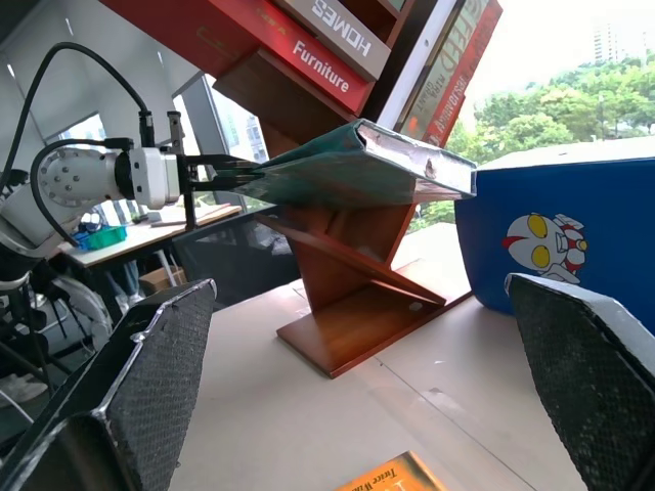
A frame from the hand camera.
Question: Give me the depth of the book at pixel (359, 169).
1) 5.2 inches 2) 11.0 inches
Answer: 2)

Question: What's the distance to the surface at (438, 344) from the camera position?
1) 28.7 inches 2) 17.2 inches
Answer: 2)

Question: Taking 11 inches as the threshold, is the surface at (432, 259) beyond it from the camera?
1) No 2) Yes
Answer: 2)

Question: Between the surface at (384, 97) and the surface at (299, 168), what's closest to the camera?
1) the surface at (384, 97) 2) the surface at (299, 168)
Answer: 2)

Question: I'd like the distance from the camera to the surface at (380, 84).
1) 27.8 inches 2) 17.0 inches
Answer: 2)

